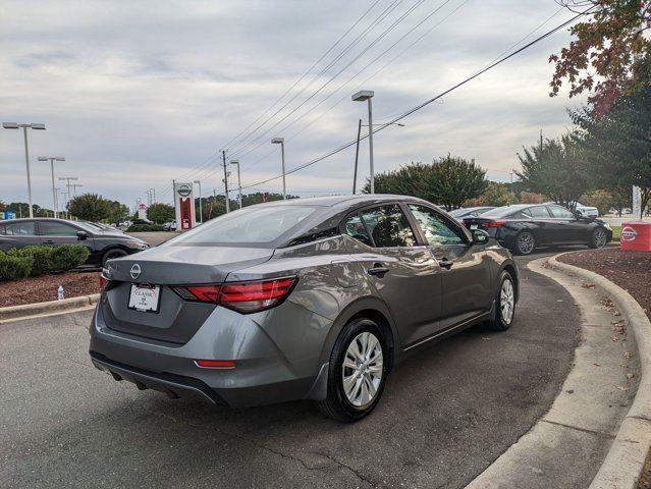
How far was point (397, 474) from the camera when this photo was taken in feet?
8.61

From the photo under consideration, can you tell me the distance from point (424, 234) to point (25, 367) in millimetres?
3933

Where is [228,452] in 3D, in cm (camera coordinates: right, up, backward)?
(-58, -126, -289)

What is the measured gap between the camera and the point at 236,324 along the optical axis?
8.58 ft

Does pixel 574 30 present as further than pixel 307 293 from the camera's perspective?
Yes

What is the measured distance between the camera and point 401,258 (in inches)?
145

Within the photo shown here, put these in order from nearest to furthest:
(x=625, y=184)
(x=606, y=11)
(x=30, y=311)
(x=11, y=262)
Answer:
(x=606, y=11), (x=30, y=311), (x=11, y=262), (x=625, y=184)

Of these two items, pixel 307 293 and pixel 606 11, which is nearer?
pixel 307 293

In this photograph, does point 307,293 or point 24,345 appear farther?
point 24,345

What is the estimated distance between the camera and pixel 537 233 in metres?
12.7

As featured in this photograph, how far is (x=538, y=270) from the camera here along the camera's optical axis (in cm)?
984

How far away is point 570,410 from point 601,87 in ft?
14.7

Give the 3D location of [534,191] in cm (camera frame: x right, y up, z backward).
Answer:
(1379, 353, -3166)

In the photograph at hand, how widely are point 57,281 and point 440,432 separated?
7657 mm

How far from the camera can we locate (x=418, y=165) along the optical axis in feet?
144

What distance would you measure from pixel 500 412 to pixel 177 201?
47961mm

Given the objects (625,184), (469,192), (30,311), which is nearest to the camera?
(30,311)

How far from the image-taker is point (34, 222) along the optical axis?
10797mm

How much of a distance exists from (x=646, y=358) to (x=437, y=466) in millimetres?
2346

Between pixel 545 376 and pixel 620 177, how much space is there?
892 centimetres

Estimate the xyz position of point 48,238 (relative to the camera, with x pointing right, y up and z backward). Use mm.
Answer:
(-6190, 125, -10711)

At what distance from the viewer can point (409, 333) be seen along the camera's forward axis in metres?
3.67

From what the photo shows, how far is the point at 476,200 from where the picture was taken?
40500 mm
